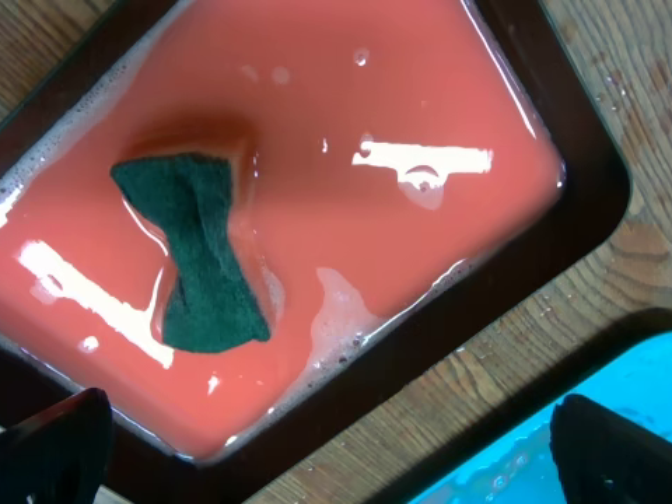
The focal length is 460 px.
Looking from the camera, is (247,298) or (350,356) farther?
(350,356)

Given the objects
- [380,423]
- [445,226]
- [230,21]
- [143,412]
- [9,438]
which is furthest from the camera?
[380,423]

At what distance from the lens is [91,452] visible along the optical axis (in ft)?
0.286

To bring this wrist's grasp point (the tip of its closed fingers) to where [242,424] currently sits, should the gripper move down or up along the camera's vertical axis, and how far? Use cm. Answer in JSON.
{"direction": "down", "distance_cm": 6.3}

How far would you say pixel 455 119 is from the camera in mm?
199

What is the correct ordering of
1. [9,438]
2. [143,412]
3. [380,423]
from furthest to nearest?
1. [380,423]
2. [143,412]
3. [9,438]

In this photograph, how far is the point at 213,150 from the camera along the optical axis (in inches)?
7.56

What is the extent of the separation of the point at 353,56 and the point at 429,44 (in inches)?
1.23

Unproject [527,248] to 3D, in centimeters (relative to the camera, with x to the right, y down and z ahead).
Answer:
(9.1, -0.2, 21.8)

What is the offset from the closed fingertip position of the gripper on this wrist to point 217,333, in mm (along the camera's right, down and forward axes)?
(-51, 2, 106)

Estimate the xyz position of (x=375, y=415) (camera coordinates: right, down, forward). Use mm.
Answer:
(24, 98, 273)

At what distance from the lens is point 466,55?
18.8 cm

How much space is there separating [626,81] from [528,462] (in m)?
0.239

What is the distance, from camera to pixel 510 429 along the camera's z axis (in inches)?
10.95

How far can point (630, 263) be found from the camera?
0.252m

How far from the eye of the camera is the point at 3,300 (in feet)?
0.675

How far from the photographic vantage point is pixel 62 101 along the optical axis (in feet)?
0.544

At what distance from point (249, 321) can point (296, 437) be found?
3.03 inches

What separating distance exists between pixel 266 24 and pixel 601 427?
168mm

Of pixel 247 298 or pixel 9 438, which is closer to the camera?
pixel 9 438

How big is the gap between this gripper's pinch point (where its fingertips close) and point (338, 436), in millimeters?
136

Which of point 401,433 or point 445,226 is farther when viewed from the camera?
point 401,433

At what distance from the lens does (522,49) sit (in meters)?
0.176

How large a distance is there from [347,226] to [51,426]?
15.5 cm

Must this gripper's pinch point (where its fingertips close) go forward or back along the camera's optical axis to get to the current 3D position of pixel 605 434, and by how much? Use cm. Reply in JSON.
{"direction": "back", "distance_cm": 1.7}

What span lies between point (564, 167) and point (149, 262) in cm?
19.8

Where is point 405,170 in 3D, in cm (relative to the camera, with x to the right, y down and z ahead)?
(3.1, -3.7, 20.6)
